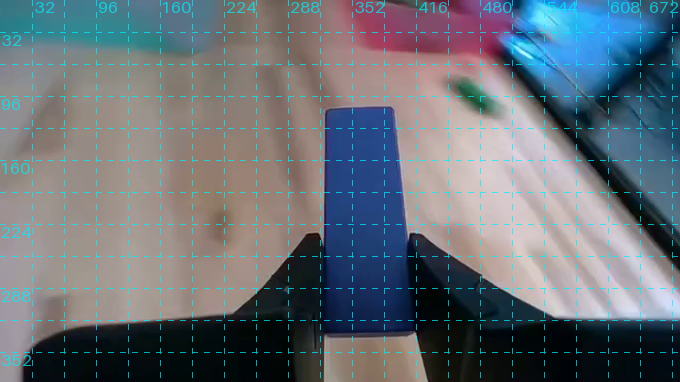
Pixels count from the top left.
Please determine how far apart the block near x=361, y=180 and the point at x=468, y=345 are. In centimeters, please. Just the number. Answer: 5.9
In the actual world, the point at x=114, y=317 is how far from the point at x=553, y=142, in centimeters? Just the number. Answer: 52.6
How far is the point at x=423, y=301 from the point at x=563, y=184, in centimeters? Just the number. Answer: 42.5
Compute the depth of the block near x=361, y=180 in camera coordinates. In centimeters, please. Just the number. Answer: 10.9
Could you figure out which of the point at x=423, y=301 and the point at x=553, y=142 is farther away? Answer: point at x=553, y=142
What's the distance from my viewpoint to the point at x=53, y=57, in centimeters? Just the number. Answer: 33.7
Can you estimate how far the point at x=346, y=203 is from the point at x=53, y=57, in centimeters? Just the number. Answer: 39.5
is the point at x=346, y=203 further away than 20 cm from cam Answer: no
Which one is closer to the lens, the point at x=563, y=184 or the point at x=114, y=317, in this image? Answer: point at x=114, y=317
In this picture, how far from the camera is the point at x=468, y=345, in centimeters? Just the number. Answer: 6.2
